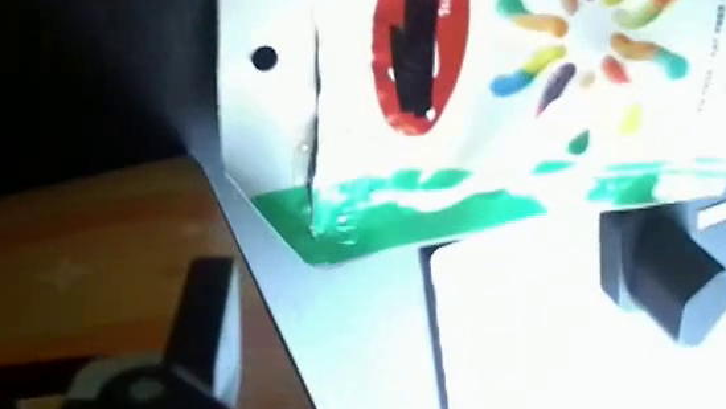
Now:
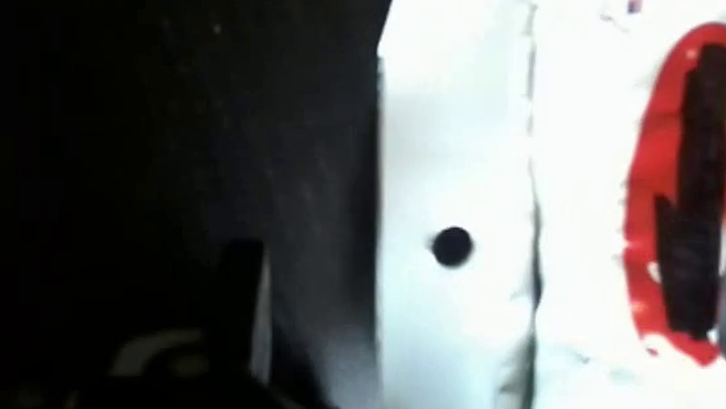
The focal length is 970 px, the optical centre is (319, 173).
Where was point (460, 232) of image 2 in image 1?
[269, 49]
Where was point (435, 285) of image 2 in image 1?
[255, 83]
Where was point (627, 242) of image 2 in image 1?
[374, 56]
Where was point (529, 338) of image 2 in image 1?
[314, 116]
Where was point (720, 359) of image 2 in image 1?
[432, 129]
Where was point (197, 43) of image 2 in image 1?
out of view
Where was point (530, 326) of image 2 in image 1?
[315, 108]
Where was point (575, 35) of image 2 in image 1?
out of view
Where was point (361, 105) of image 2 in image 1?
out of view
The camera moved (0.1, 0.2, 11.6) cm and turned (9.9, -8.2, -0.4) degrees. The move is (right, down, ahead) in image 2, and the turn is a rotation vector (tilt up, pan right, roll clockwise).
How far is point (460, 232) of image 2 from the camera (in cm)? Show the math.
Same point in image 1: (269, 49)
Lens distortion: small
With the camera's turn undone = (269, 49) rotated by (-9.9, 8.2, 0.4) degrees = (409, 218)
Parallax in x = 409 - 460 = -51 px
Pixels from centre = 409 - 319 = 90 px
Depth = (focal length * move right - pixels from centre * move ahead) / parallax = (970 * 0.1 - 90 * 11.6) / (-51) = (97 - 1044) / (-51) = -947 / (-51) = 18.6 cm
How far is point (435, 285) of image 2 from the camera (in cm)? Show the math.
Same point in image 1: (255, 83)
Lens distortion: small
With the camera's turn undone = (255, 83) rotated by (-9.9, 8.2, 0.4) degrees = (394, 251)
Parallax in x = 394 - 435 = -41 px
Pixels from centre = 394 - 319 = 75 px
Depth = (focal length * move right - pixels from centre * move ahead) / parallax = (970 * 0.1 - 75 * 11.6) / (-41) = (97 - 870) / (-41) = -773 / (-41) = 18.9 cm
